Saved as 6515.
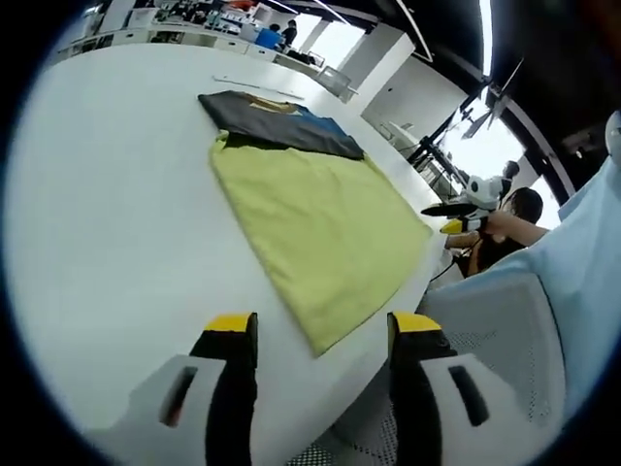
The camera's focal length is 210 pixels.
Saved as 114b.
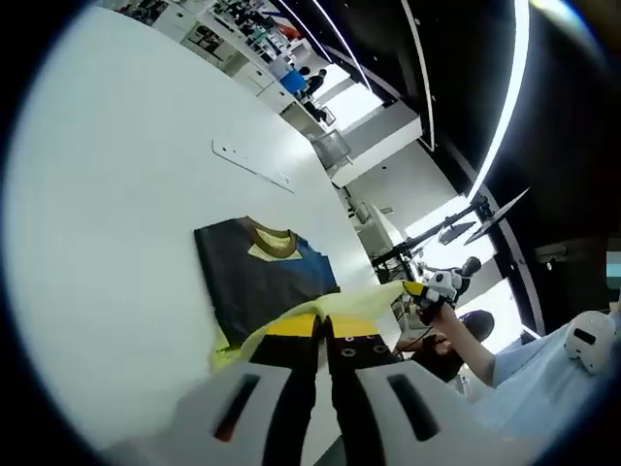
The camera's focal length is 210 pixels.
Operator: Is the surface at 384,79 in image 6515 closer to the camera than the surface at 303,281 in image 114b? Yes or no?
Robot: no
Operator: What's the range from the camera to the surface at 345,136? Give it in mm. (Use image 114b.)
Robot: around 4483 mm
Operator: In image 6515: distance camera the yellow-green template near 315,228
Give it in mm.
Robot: around 208 mm
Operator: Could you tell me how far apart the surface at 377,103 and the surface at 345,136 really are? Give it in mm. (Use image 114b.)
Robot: around 1749 mm
